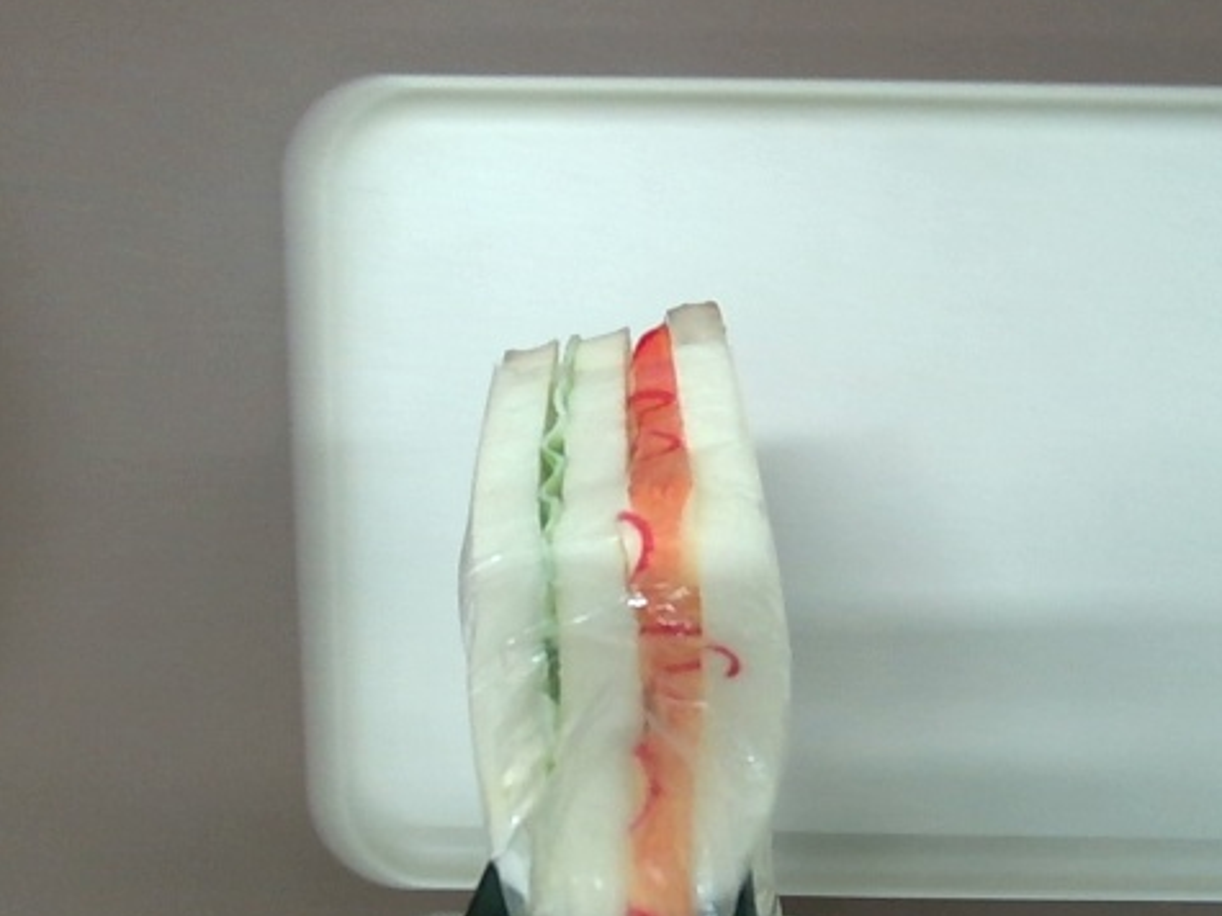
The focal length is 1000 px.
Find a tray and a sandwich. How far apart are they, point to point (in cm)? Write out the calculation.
Tray: at (1032, 438), depth ≈ 32.9 cm
Sandwich: at (626, 696), depth ≈ 15.9 cm
Gap across the image ≈ 13.5 cm
Depth gap = 32.9 − 15.9 = 17.0 cm
Distance = √(gap across the image² + depth gap²) = √(13.5² + 17.0²) = 21.7 cm
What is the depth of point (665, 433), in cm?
19.1
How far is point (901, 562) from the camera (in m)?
0.335
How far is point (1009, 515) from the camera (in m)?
0.332
